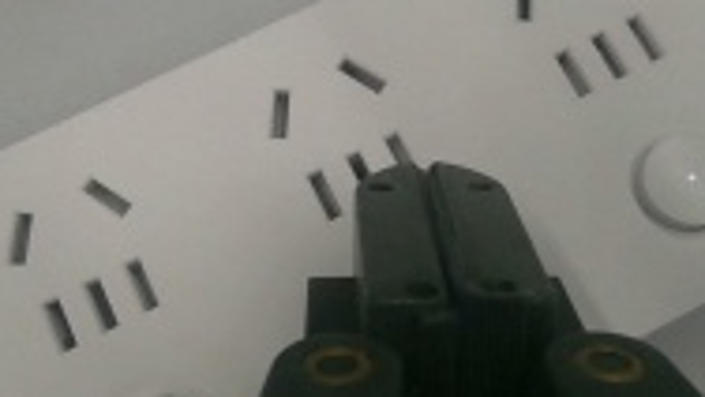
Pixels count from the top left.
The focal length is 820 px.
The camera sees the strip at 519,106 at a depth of 12 cm.
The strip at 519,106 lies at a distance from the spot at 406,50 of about 2 cm.
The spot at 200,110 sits 12 cm from the camera.
